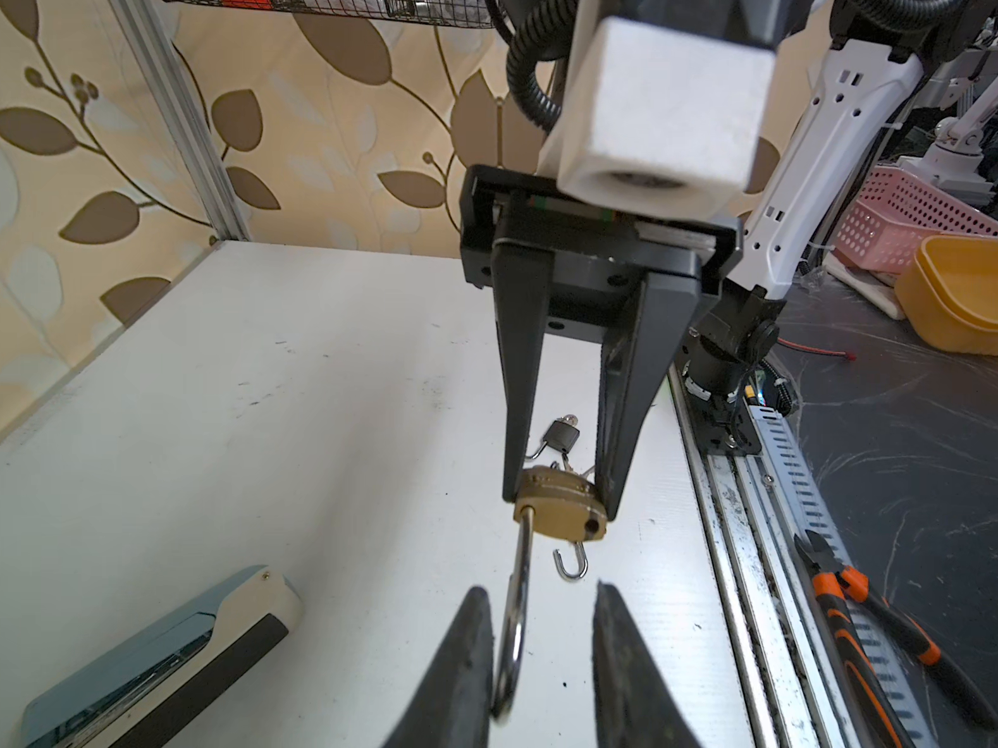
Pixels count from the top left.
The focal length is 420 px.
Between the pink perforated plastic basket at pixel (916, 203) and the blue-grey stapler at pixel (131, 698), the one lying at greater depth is the pink perforated plastic basket.
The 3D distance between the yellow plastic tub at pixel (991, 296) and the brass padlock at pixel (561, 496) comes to 34.9 in.
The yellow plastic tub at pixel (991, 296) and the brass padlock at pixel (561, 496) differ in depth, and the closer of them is the brass padlock.
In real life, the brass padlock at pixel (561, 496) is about 1.2 in long.
